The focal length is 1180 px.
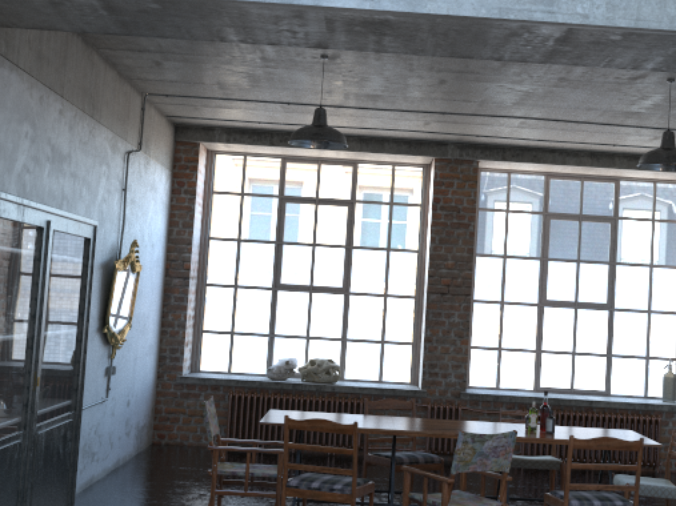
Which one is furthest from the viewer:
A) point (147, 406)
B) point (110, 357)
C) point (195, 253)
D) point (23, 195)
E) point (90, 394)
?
point (195, 253)

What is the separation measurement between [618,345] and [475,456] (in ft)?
24.4

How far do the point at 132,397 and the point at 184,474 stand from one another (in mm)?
1303

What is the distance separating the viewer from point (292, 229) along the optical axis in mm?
15424

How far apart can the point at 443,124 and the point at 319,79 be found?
102 inches

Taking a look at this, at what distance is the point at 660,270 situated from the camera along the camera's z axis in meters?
15.3

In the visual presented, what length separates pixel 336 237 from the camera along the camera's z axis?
15413mm

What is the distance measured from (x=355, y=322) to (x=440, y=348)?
1341 millimetres

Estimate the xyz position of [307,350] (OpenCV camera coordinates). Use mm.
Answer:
(-387, 1257, 15327)

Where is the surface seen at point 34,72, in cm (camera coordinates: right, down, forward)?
(-215, -128, 848)

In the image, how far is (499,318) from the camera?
1532cm

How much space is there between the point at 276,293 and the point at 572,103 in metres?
5.49

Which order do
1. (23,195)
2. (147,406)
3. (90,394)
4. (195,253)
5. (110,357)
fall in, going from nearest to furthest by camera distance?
(23,195), (90,394), (110,357), (147,406), (195,253)

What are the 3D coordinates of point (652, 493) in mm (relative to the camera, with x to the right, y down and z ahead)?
(2482, 1897, 9277)

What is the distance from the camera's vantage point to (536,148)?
14532mm

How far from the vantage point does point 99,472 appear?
11661 mm

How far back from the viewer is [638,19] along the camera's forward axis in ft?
20.6

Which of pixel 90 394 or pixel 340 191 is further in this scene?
pixel 340 191

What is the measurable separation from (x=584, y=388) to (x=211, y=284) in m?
5.01

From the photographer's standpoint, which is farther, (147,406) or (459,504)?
(147,406)

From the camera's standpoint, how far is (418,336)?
599 inches

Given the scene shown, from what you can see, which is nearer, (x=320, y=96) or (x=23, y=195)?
(x=23, y=195)

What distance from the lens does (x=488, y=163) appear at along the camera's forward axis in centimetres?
1479
